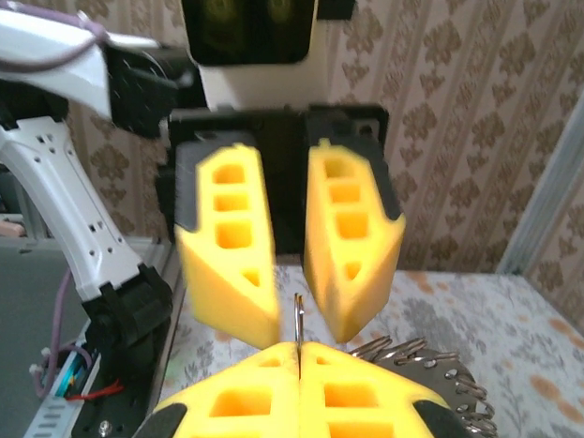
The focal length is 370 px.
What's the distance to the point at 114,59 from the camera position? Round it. 10 inches
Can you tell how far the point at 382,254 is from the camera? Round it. 4 inches
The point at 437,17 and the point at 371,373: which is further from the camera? the point at 437,17
